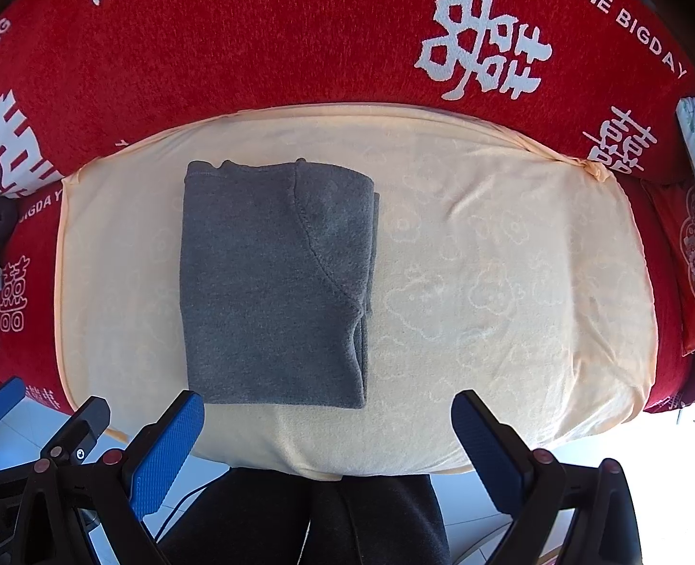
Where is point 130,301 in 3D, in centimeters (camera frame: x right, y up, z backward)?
(-31.8, -2.1, -35.0)

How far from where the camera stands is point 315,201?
0.30 metres

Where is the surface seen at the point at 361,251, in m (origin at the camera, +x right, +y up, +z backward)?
(0.014, 0.031, -0.299)

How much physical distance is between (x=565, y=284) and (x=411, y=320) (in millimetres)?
251

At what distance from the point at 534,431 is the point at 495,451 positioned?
1.188ft

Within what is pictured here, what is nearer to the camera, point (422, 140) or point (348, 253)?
point (348, 253)

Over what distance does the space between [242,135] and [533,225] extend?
1.450 feet

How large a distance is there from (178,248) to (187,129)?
0.732 ft

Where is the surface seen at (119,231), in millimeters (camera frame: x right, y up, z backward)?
(-367, 92, -372)

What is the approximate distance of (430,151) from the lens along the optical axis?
0.38 metres

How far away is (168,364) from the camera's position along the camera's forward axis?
330 millimetres

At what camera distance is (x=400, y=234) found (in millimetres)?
349

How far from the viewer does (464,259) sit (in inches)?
13.46

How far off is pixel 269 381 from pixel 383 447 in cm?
16.0

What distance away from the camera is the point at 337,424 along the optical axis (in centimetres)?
31.6

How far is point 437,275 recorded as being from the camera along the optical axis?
33.8 cm

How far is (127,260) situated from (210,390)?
25.7 centimetres

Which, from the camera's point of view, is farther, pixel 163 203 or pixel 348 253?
pixel 163 203

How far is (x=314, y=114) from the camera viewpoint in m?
0.39

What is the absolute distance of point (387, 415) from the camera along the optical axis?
0.32 meters
